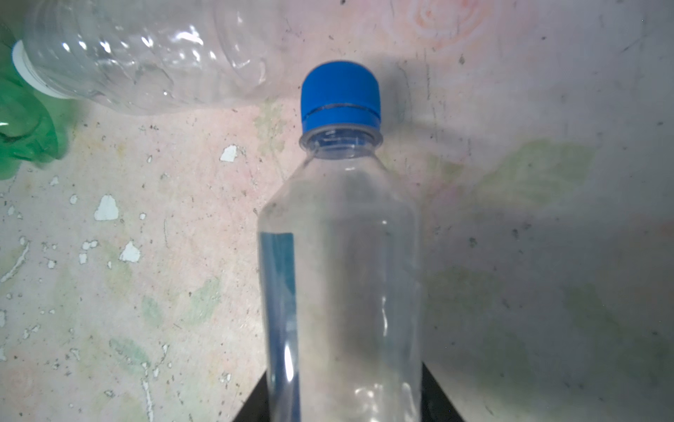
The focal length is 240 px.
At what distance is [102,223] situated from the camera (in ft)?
0.543

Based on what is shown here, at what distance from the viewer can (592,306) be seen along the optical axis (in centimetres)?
10.9

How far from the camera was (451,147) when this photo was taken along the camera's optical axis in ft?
0.403

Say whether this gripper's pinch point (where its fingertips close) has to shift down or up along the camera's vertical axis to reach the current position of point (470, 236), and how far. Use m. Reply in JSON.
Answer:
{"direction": "up", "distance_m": 0.043}

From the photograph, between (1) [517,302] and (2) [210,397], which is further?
(2) [210,397]

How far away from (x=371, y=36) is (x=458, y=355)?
16.5 centimetres

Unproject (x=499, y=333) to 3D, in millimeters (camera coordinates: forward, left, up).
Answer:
(116, -76, -51)

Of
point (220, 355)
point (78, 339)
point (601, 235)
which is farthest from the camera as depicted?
point (78, 339)

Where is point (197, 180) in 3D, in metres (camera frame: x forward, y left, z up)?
(0.151, 0.093, 0.024)

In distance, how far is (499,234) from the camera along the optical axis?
0.385 ft

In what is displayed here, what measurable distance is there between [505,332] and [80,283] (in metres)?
0.270

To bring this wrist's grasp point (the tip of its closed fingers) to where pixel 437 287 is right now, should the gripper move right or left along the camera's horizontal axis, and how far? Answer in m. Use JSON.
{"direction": "right", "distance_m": 0.050}

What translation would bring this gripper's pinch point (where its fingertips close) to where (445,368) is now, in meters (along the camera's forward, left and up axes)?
(0.026, -0.053, -0.019)

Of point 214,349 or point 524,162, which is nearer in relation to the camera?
point 524,162

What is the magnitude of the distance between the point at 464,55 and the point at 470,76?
11 millimetres

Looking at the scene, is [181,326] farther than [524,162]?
Yes

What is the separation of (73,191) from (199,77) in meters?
0.123

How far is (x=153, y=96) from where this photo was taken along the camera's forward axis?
0.160 m

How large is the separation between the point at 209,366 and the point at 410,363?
5.17 inches

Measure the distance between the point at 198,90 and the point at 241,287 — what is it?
0.121 meters

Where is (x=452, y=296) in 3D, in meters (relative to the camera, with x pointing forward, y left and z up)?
(0.121, -0.056, -0.036)

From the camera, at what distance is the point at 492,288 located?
11.7 cm

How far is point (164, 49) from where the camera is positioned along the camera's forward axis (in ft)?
0.522

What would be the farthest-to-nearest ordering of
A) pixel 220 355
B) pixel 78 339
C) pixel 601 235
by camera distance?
pixel 78 339
pixel 220 355
pixel 601 235

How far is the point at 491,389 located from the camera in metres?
0.116

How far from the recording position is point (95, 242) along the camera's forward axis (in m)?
0.166

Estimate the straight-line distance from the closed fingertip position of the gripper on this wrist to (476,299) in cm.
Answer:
7.3
